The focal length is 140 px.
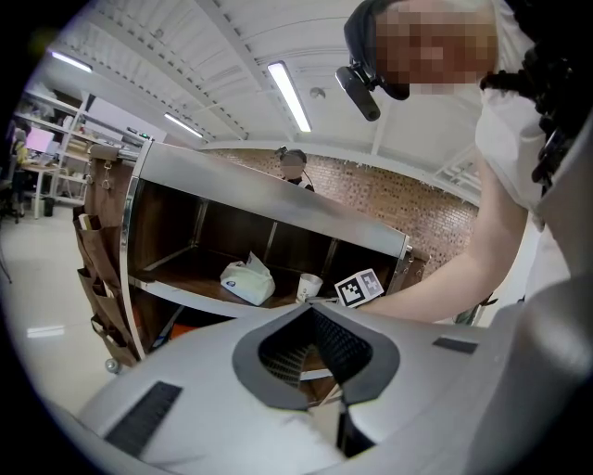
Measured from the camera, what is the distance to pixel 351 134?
6.431 ft

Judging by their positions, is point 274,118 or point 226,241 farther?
point 274,118

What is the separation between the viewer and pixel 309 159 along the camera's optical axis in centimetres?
237.9

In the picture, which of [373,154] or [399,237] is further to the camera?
[373,154]

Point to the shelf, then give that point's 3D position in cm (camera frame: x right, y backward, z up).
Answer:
(176, 292), at (-29.1, -25.0, -13.4)

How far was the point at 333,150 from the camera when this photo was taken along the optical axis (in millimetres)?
2254

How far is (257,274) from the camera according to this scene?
1.183ft

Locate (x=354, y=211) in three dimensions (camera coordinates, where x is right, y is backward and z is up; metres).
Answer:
(0.124, -0.311, 0.055)

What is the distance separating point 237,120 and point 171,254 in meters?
3.25

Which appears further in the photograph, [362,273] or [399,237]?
[399,237]

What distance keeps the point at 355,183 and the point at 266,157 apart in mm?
1807

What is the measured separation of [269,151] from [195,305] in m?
3.00

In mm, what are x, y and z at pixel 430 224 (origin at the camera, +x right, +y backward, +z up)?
(2094, -1783, 173)

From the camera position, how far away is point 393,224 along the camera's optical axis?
1974mm

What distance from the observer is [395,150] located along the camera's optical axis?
187.8 cm

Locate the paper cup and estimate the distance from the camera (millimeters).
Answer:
(308,287), 379 millimeters

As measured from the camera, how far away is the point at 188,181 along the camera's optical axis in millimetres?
205

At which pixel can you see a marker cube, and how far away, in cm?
[359, 288], 27.2 cm

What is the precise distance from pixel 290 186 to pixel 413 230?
2425 mm

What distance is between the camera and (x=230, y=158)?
2851 mm
